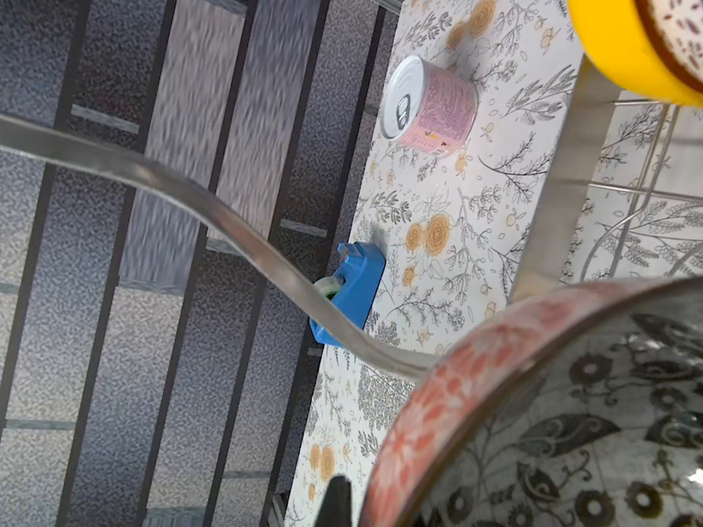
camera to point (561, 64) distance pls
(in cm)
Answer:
about 31.6 cm
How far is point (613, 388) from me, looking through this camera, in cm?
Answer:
about 11.5 cm
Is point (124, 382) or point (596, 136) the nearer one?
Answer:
point (596, 136)
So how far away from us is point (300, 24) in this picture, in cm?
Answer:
about 60.3 cm
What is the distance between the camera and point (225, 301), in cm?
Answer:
about 62.1 cm
